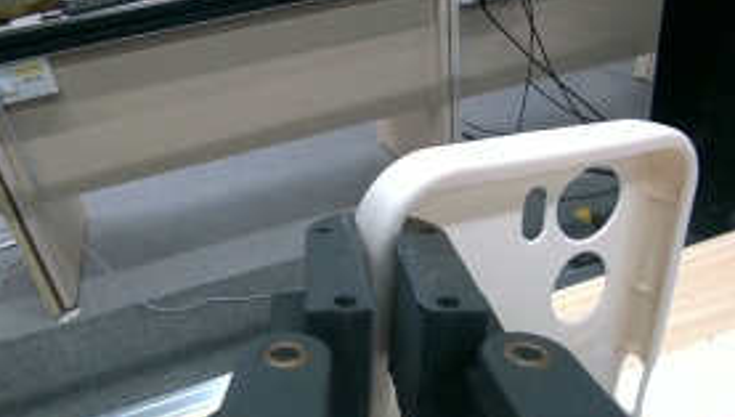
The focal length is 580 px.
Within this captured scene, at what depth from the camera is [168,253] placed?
68.95 inches

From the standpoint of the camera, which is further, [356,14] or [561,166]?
[356,14]

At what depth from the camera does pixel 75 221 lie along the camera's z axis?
5.820ft

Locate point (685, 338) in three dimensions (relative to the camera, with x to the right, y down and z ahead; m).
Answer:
(0.206, 0.085, 0.387)

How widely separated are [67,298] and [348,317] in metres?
1.68

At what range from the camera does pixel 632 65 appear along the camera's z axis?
101.76 inches

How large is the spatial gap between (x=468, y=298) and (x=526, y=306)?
51 millimetres

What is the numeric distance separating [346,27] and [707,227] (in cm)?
105.3

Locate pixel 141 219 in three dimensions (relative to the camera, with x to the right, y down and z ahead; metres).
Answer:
(-0.791, 0.037, 1.955)

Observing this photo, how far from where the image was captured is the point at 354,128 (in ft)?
8.13

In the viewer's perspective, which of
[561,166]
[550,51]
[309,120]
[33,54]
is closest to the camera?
[561,166]

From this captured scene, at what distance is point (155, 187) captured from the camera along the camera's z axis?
7.111ft

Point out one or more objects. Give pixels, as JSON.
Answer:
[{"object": "case", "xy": [542, 235]}]

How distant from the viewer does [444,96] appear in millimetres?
1690

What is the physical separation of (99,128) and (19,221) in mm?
308

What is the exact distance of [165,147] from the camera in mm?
1452

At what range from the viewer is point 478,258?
0.10 metres

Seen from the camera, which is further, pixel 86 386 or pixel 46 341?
pixel 46 341
